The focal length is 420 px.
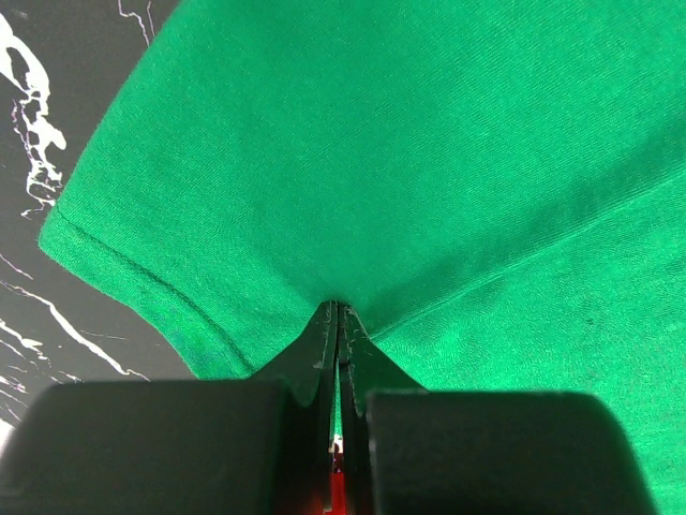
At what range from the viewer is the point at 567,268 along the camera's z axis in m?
0.119

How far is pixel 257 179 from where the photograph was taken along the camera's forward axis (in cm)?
11.9

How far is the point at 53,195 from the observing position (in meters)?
0.149

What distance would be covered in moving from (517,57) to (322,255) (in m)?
0.075

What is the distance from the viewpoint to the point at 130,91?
11.1 cm

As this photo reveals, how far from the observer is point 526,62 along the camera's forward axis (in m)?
0.089

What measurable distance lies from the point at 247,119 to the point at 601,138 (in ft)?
0.285

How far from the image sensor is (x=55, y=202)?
151 millimetres

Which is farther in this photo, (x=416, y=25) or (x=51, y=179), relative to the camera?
(x=51, y=179)

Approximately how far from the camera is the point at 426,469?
2.8 cm

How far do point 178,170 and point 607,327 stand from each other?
13.8 centimetres

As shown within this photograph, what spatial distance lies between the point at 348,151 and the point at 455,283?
0.171ft

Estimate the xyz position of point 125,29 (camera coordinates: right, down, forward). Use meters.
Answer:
(-0.058, -0.061, 0.109)

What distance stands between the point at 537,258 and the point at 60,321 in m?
0.206

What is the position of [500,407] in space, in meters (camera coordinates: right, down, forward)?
(0.011, 0.011, 0.031)

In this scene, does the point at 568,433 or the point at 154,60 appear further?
the point at 154,60

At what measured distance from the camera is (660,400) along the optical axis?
140 mm

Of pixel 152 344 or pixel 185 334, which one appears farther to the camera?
pixel 152 344

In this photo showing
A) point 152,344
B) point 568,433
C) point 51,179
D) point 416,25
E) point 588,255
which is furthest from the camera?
point 152,344

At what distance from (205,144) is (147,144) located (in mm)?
18

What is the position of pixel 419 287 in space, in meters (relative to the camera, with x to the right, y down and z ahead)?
(0.024, 0.008, 0.133)

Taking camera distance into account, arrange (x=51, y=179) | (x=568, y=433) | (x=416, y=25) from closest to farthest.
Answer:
(x=568, y=433) < (x=416, y=25) < (x=51, y=179)

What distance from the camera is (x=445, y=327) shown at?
5.57 inches
